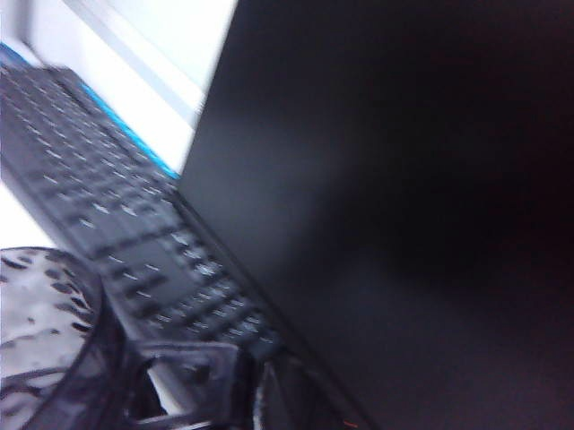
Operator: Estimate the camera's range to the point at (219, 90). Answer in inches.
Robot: About 9.6 inches.
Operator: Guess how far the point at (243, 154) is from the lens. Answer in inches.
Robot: About 9.7 inches.
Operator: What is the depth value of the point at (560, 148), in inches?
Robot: About 5.5 inches.
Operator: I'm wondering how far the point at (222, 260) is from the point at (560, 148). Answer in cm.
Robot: About 21.3 centimeters.
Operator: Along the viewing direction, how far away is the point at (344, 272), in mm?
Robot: About 214 millimeters.
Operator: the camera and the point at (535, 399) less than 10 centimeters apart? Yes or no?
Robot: No.
